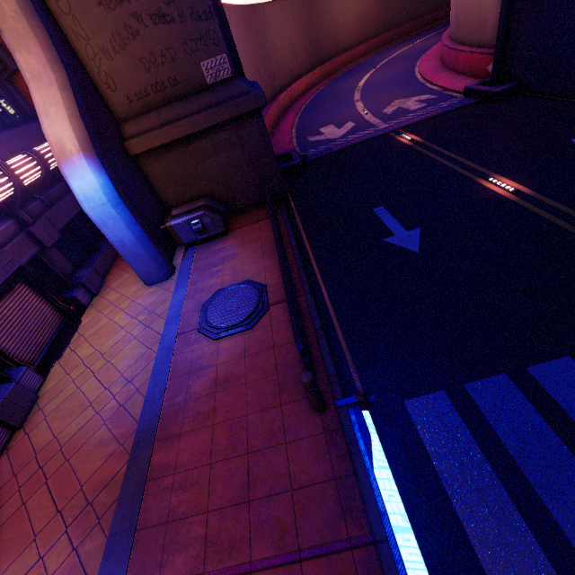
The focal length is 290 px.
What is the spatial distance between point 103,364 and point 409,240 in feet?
30.3

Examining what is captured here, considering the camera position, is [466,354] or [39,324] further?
[39,324]

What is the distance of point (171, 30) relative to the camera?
9.05 metres

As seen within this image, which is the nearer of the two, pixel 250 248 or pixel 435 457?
pixel 435 457

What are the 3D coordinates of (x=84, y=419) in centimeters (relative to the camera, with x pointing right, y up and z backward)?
(-473, -306, -668)

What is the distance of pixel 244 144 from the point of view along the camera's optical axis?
11.0 metres

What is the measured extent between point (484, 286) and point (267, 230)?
7.07 m

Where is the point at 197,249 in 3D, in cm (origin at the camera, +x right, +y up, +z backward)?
(-355, 150, -1130)

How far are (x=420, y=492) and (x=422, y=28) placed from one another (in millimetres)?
58553

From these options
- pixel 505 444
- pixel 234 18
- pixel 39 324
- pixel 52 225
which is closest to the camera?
pixel 505 444

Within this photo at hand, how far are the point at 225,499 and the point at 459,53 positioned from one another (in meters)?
25.9

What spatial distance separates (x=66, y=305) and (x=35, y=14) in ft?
26.7

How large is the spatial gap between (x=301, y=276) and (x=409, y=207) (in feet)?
14.8

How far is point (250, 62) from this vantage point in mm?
21375

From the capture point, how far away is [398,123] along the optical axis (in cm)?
1552

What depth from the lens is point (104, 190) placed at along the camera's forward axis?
8.20 meters

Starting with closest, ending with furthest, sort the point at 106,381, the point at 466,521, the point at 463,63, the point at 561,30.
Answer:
the point at 466,521 < the point at 106,381 < the point at 561,30 < the point at 463,63

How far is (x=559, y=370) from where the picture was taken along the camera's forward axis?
4.76 meters

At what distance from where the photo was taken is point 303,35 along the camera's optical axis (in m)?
30.9

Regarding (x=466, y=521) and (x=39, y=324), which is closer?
(x=466, y=521)

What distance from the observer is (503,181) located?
9.06 meters

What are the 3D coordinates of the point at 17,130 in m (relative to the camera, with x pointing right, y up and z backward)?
(-9.24, 5.36, -9.84)

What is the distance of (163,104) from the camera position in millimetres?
10242
